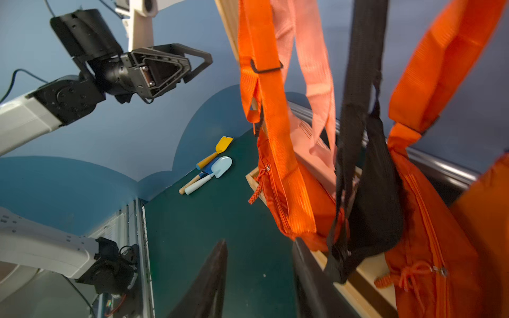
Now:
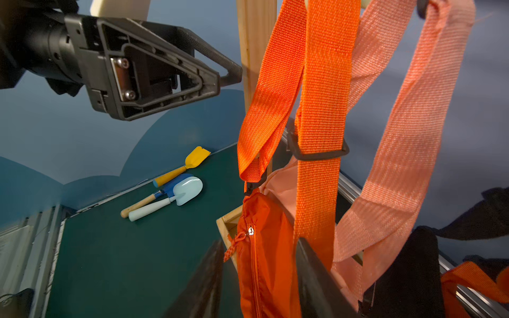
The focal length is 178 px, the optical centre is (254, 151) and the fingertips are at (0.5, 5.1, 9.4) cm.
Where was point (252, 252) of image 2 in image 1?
[271, 180]
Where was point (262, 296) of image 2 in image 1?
[280, 199]
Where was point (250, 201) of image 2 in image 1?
[262, 146]
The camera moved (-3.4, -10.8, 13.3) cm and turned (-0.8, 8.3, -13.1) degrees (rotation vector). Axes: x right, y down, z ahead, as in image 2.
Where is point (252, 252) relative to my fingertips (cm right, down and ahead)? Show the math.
Same point in image 1: (271, 180)
Lens distortion: small
With the camera's turn undone = (271, 180) rotated by (0.8, -8.3, 13.1) degrees = (239, 178)
Disparity in y = 178 - 252 = -74 px
Pixels from centre = 178 - 151 = 27 px
Depth = (focal length × move down - pixels from centre × move ahead) / disparity = (178 × (-10.8) - 27 × 13.3) / (-74) = (-1922.4 - 359.1) / (-74) = -2281.5 / (-74) = 30.8 cm
Right of the camera ≈ -0.3 cm
Down from the camera ≈ 16.4 cm
Offset = (right, down, depth) - fingertips = (-0.3, 16.4, 30.8) - (0.5, 5.1, 9.4) = (-0.8, 11.3, 21.4) cm
Would closing now pinch that exact spot? no
